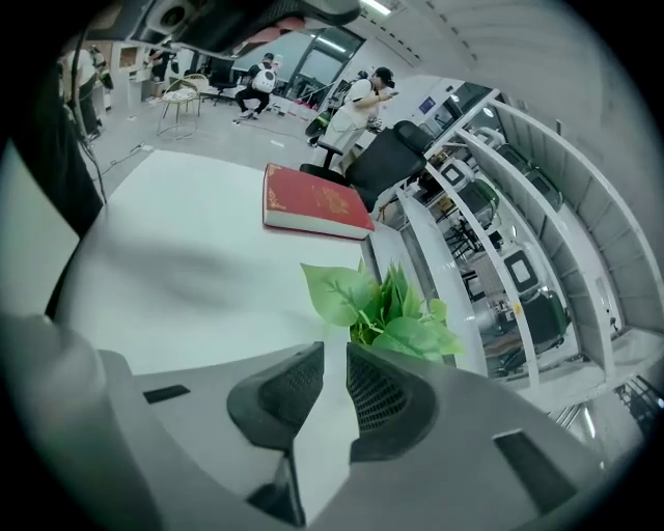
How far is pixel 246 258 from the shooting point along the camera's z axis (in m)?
0.247

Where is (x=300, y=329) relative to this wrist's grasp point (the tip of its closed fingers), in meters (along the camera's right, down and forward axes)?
(-0.049, 0.051, 0.134)

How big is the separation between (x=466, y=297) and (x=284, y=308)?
1.560 meters

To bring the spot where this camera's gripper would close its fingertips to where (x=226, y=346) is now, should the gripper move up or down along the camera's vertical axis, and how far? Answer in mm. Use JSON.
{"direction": "down", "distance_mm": 57}

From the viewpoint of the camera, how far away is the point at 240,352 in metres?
0.179

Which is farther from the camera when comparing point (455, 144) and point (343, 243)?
point (455, 144)

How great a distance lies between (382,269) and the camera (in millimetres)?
1479

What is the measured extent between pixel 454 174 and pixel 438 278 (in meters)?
0.942

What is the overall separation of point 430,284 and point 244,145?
288.5 cm

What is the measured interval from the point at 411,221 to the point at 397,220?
0.979 meters

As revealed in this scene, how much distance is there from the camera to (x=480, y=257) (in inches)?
75.50

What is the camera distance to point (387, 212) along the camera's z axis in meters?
2.265

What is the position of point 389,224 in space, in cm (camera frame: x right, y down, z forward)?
(80.4, -60.3, 218.7)

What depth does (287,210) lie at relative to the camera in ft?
0.924

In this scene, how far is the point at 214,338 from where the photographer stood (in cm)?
16.8

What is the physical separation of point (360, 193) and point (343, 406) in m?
0.963

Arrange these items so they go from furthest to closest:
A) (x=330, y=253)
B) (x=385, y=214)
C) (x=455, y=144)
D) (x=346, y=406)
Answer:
1. (x=385, y=214)
2. (x=455, y=144)
3. (x=330, y=253)
4. (x=346, y=406)

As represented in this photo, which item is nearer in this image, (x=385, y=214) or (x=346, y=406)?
(x=346, y=406)

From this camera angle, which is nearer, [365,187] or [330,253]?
[330,253]

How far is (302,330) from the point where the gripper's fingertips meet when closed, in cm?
15.2

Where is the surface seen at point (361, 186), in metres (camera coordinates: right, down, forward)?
(0.214, -0.637, 1.164)

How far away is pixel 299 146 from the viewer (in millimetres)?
2165

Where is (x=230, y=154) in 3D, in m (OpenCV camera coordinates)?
(-1.237, -1.329, 1.422)

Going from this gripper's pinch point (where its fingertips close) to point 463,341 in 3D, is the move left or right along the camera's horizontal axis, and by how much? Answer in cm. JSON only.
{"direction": "right", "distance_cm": 87.6}

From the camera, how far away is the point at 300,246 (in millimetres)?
320

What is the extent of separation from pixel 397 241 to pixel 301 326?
1.910 meters

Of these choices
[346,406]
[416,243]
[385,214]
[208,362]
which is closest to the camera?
[208,362]
